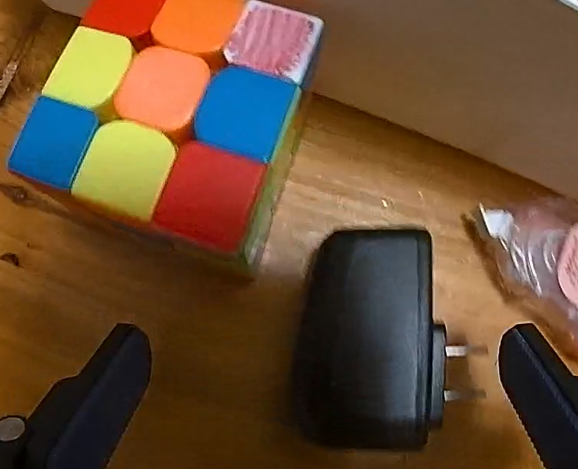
- pixel <493, 192> distance to camera: 6 inches.
- measured distance pixel <493, 192> to pixel <291, 83>: 3 inches.
- camera depth of pixel <160, 3>: 4 inches.
- spatial distance pixel <92, 393> to pixel <160, 3>: 3 inches.
- camera-to-pixel <194, 134> distance: 3 inches.
- distance from camera to pixel <291, 83>: 4 inches.
